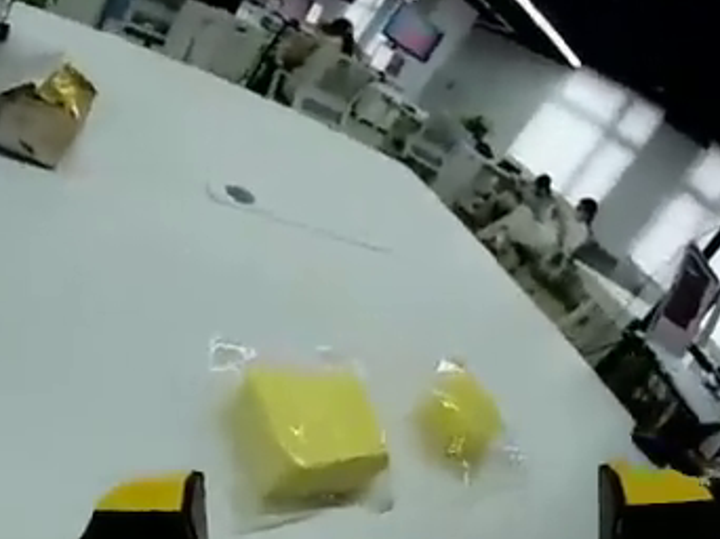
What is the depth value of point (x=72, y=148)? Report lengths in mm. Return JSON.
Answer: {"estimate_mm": 399}
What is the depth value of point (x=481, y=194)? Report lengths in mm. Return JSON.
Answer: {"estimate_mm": 4591}
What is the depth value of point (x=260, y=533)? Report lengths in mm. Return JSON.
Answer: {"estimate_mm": 218}
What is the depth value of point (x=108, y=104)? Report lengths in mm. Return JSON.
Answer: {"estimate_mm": 527}
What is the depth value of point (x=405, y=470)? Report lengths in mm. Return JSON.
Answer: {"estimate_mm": 325}
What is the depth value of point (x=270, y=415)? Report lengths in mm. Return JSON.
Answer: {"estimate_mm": 248}
